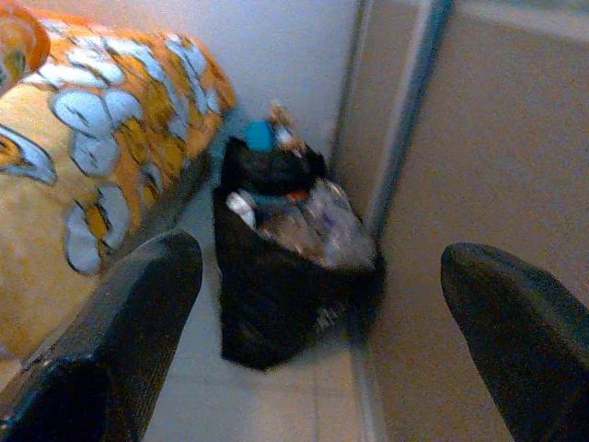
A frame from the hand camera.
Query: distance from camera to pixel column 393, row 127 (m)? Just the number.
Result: 0.770
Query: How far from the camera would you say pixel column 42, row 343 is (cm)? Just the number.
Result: 55.1
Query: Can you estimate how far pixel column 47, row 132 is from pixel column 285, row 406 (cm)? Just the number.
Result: 71.9
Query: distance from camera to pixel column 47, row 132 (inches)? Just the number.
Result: 22.3
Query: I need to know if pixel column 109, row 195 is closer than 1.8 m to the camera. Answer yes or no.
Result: Yes
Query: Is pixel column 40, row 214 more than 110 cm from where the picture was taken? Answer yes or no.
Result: No
